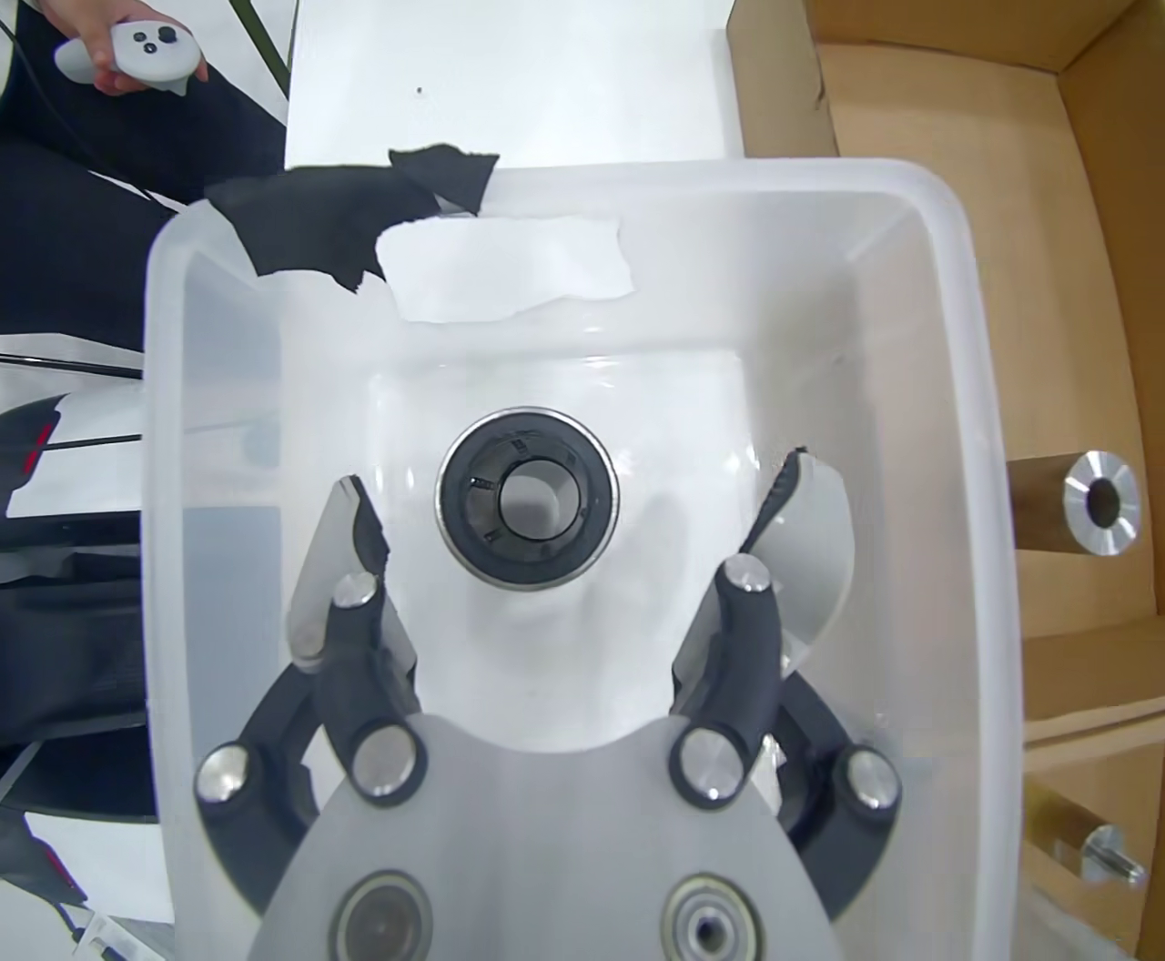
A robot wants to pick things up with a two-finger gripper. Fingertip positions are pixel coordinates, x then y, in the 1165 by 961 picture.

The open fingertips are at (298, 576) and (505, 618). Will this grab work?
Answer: No

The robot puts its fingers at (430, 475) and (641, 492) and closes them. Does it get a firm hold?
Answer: Yes

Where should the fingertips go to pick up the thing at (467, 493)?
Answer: [[527, 611], [541, 393]]

